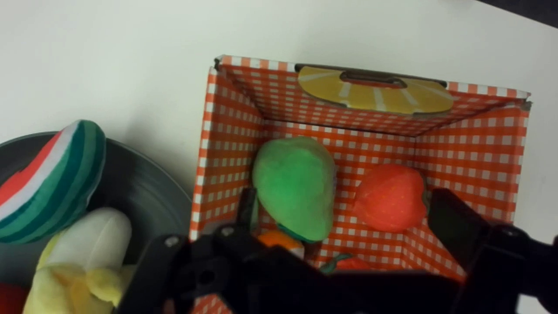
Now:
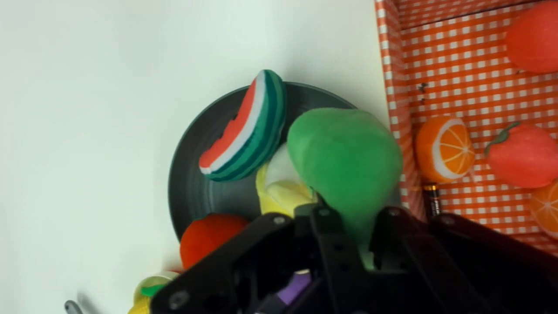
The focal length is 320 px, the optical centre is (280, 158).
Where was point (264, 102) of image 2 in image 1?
[61, 161]
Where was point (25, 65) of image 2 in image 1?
out of view
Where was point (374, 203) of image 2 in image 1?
on the gripper
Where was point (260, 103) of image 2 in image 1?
[56, 161]
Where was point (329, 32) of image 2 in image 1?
[191, 95]
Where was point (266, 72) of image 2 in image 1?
[80, 124]
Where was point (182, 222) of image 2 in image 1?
out of view
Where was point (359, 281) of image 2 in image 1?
on the gripper
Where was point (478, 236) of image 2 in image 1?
on the gripper
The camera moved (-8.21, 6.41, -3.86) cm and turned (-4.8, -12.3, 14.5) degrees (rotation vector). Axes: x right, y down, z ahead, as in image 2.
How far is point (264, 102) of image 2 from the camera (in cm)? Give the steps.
Match in image 1: (61, 161)
Lens distortion: small
Without the rotation = (61, 161) rotated by (4.8, 12.3, -14.5) degrees = (154, 176)
Parallax in x = 154 - 264 = -110 px
Pixels from centre = 154 - 280 = -126 px
Depth = (focal length × move right - pixels from centre × move ahead) / parallax = (320 × (-8.21) - (-126) × (-3.86)) / (-110) = (-2627.2 - 486.36) / (-110) = -3113.56 / (-110) = 28.3 cm
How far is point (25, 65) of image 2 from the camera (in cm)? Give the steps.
Match in image 1: out of view, so can't triangulate
Estimated depth ≈ 41.6 cm
